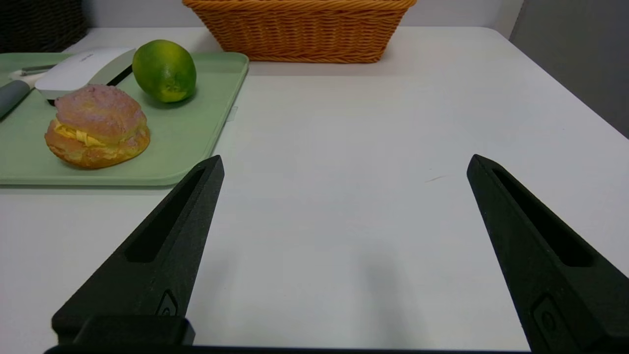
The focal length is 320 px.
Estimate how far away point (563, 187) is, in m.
0.260
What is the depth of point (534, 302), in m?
0.077
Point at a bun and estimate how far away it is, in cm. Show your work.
Position in the image: (97, 135)
Opposite edges: (82, 88), (107, 165)
Span in the image = √((107 - 82)² + (165 - 88)²) = 81 px
True span ≈ 6.8 cm
Depth = focal length × true span / span in the image = 320 × 6.8 / 81 = 26.9 cm
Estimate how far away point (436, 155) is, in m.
0.291
